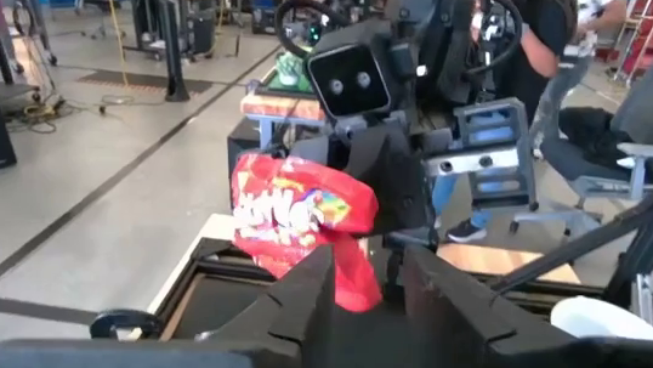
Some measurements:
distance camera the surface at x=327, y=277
~8.4 cm

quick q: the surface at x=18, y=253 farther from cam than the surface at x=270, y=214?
yes

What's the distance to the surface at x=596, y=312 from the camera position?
~51.3 cm

